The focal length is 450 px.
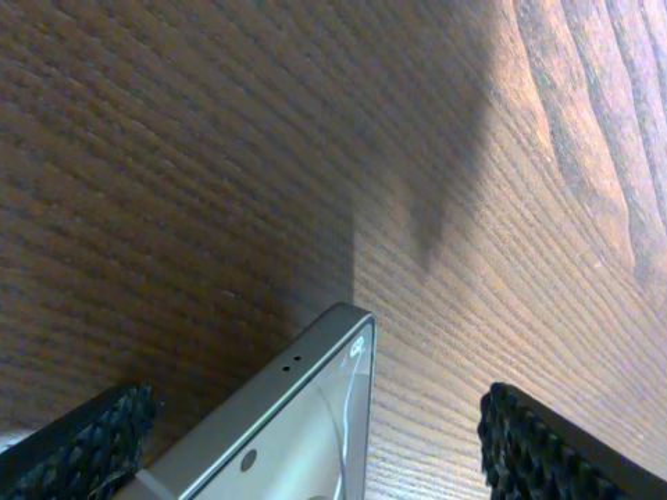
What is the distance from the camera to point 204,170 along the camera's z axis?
0.284 feet

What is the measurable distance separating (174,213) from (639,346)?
23.4 cm

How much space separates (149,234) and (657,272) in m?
0.218

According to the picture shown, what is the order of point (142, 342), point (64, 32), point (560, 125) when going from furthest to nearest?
point (560, 125) > point (142, 342) > point (64, 32)

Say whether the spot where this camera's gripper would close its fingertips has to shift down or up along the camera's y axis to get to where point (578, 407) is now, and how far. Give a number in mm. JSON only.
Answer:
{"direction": "down", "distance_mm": 40}

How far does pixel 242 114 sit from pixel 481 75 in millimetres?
64

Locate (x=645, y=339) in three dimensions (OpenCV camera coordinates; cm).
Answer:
(15.3, 4.4, 22.6)

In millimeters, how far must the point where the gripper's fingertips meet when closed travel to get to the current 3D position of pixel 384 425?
56

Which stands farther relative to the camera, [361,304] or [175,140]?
[361,304]

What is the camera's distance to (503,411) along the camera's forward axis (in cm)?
9.2

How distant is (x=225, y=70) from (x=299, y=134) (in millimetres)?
20

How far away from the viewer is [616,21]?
13.5 cm

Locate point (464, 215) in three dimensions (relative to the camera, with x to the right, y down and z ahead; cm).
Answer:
(3.7, -1.0, 12.9)

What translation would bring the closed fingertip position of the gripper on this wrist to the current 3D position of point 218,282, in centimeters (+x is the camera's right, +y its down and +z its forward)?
(-1.9, -2.7, 0.1)

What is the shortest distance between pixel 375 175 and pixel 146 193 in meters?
0.052

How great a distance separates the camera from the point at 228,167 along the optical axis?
0.089 meters

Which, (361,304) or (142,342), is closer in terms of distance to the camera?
(142,342)

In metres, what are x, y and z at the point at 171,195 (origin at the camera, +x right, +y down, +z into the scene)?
(-0.031, -0.010, 0.085)

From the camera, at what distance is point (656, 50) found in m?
0.150

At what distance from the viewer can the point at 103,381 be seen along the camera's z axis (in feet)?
0.295

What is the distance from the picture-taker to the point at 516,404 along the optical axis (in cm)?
8.7

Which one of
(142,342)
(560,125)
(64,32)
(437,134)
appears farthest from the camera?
(560,125)

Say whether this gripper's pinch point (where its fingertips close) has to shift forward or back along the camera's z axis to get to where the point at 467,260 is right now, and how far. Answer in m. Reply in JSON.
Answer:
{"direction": "forward", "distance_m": 0.041}

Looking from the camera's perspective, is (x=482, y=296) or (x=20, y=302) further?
(x=482, y=296)

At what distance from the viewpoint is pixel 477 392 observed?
6.46 inches

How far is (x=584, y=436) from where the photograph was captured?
0.241 ft

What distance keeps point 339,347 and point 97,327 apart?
48 millimetres
